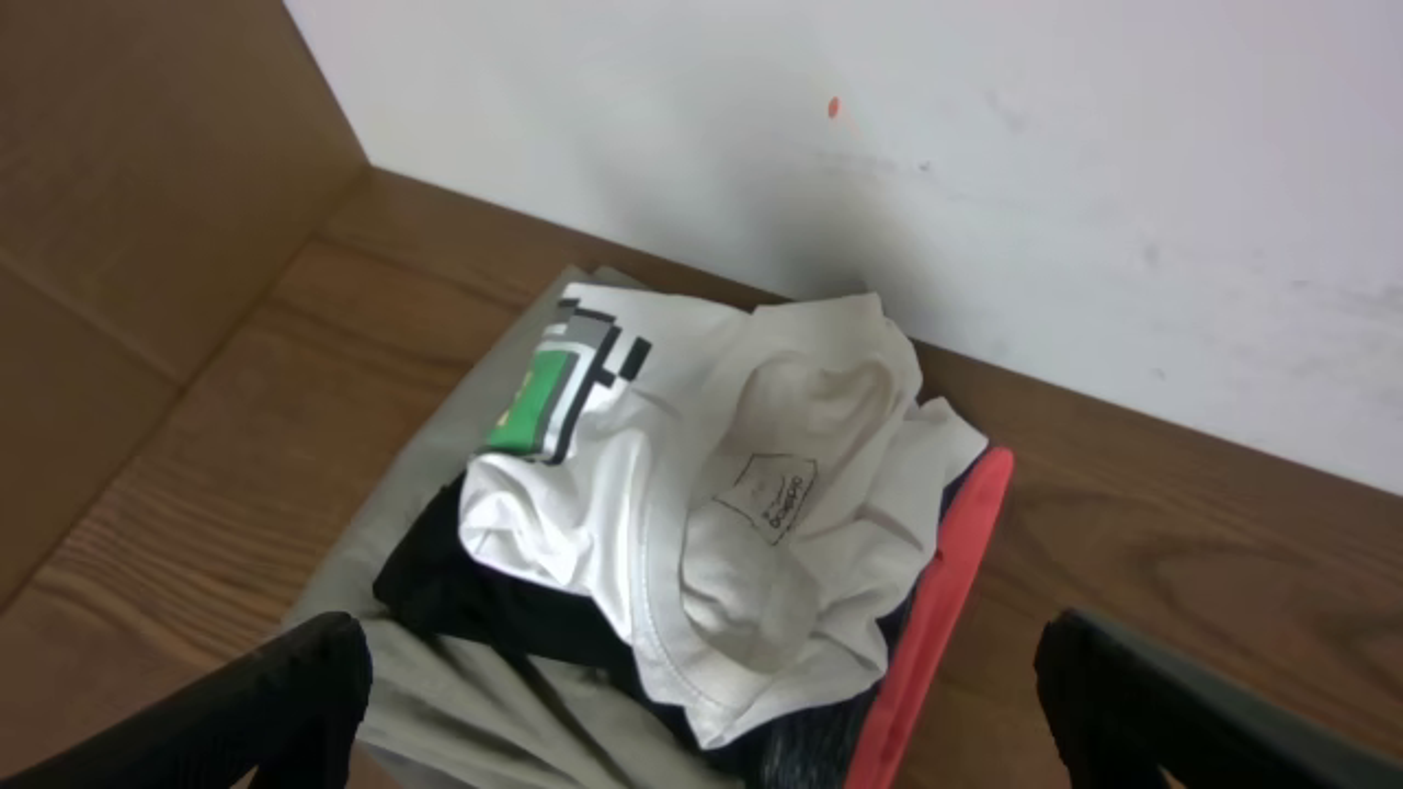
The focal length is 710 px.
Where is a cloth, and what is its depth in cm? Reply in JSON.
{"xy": [717, 448], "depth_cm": 35.2}
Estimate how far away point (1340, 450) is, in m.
0.438
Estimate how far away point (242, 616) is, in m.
0.405
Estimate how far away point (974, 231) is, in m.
0.399
